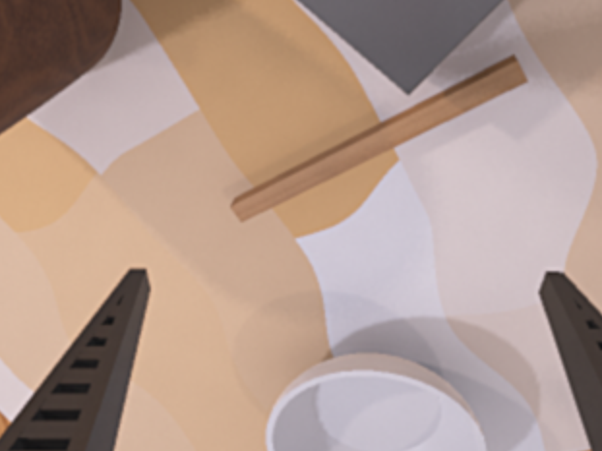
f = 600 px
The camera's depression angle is 57°.
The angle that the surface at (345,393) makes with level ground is 0°.
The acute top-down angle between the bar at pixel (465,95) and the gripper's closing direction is 33°.
